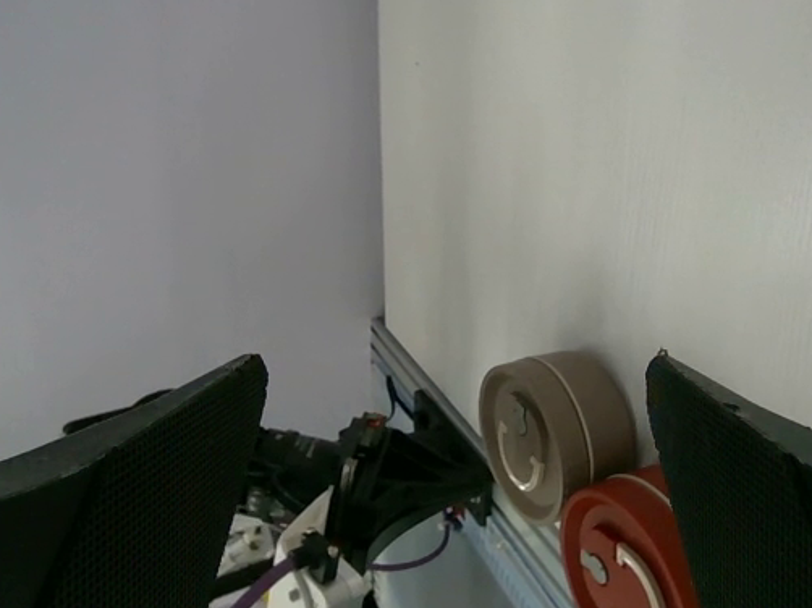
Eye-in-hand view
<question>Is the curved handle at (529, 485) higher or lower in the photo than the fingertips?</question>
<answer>lower</answer>
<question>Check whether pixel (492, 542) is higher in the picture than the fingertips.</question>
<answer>no</answer>
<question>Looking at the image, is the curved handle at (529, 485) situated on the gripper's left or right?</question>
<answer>right</answer>
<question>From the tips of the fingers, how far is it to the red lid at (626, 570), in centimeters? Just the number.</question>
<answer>26.4</answer>
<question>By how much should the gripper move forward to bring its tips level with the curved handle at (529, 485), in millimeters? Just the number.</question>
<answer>93</answer>
